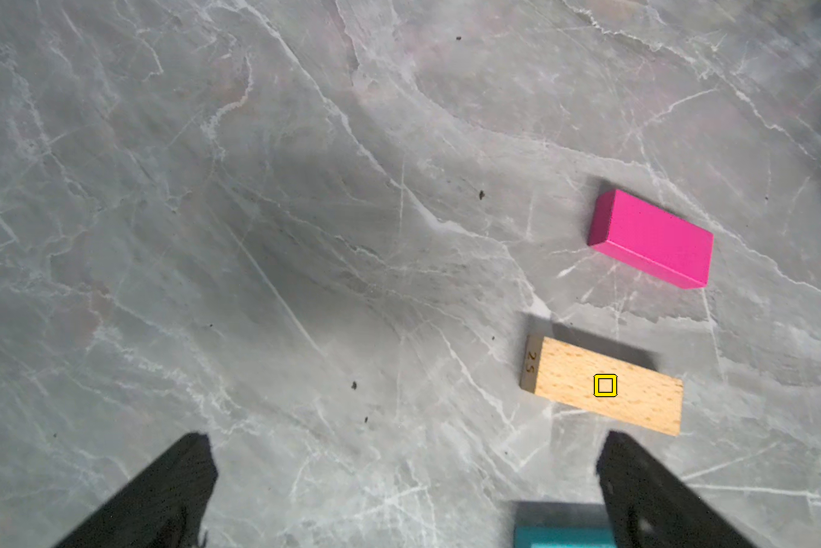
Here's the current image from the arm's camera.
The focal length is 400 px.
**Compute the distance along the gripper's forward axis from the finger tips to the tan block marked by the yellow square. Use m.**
~0.072 m

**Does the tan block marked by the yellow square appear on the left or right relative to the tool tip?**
right

